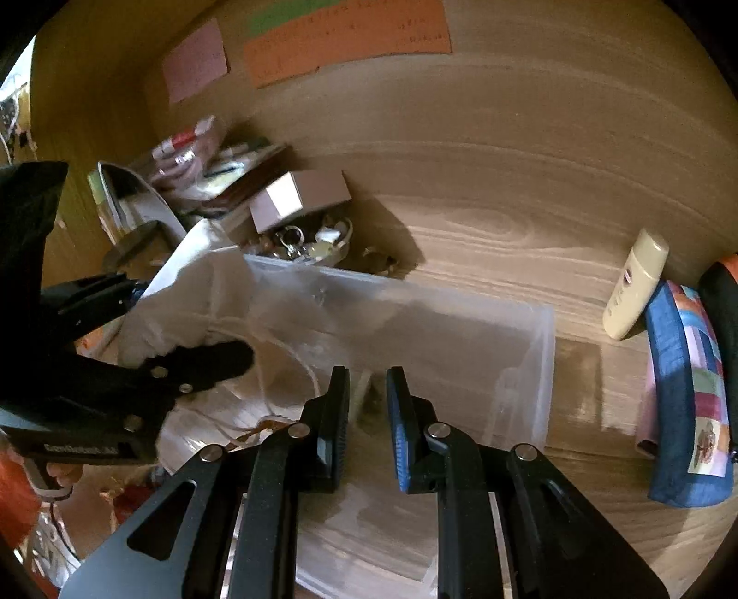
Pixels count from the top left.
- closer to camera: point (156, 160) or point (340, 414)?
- It looks like point (340, 414) is nearer.
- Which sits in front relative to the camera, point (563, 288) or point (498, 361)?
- It's point (498, 361).
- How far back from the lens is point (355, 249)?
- Roughly 29.1 centimeters from the viewpoint.
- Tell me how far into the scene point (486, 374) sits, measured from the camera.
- Roughly 18.4 centimeters.
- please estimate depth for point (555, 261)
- I'd estimate 21.8 centimeters.
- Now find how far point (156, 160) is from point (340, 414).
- About 35.4 centimeters apart.
